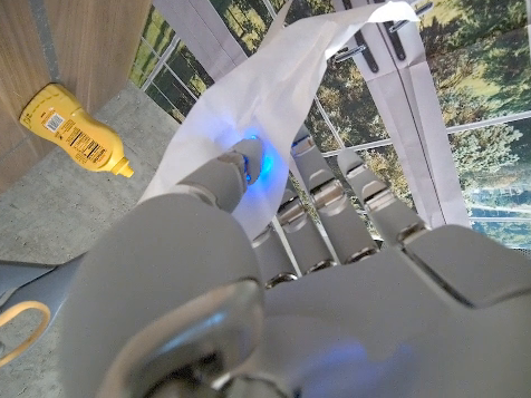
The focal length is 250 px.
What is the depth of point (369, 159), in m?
0.570
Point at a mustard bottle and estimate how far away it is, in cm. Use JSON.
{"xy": [56, 118], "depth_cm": 46.6}
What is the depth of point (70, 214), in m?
0.740
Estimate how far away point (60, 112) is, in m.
0.467
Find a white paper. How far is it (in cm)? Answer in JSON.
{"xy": [257, 102], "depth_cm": 13.7}
